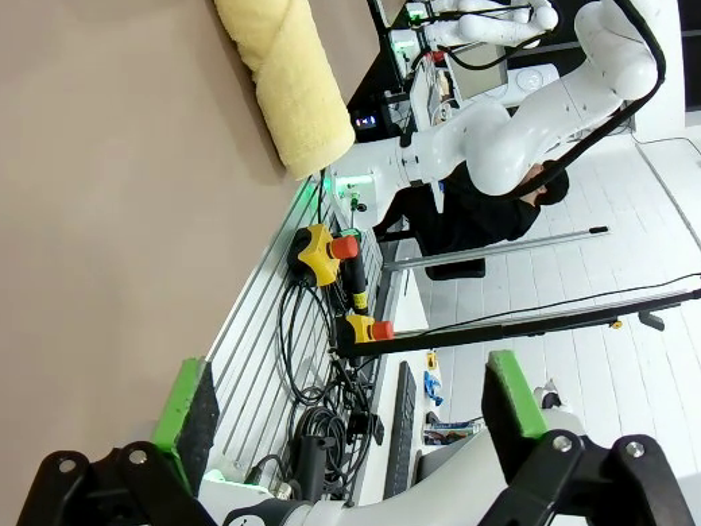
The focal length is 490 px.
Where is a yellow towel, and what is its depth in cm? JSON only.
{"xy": [281, 50], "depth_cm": 40.8}
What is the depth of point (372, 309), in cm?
117.2
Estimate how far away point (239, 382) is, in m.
0.603
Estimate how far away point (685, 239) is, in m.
2.628
